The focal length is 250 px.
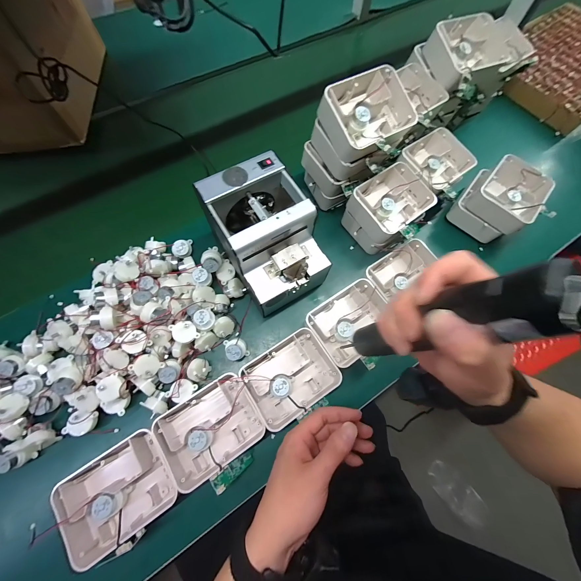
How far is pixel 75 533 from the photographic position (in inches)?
11.83

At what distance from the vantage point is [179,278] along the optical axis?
413 millimetres

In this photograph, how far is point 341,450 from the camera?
9.83 inches

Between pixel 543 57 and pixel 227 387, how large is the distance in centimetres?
105.8

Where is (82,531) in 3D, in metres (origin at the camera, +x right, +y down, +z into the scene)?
(-0.254, 0.295, 0.308)

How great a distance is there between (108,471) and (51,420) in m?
0.108

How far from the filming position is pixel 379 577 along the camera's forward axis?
0.811 ft

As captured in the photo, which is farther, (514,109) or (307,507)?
(514,109)

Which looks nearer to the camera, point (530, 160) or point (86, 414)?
point (86, 414)

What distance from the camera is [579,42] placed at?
652 mm

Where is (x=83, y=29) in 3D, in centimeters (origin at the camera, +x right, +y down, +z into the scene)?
(-48.9, -61.8, 59.4)

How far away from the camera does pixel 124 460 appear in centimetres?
38.8

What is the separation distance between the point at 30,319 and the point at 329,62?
1.120m

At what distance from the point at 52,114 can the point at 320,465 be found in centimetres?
72.8

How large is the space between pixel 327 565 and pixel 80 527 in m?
0.301

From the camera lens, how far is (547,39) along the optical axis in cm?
65.8

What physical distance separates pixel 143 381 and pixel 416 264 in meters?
0.478

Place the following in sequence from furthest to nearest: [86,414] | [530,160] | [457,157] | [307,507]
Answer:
[530,160], [457,157], [86,414], [307,507]

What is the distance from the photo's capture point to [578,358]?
3.998 feet

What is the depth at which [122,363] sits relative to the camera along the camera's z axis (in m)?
0.353

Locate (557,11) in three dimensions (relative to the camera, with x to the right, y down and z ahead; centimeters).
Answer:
(75.7, -79.2, 71.3)

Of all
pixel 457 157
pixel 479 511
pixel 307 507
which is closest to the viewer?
pixel 307 507

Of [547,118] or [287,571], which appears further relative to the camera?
[547,118]
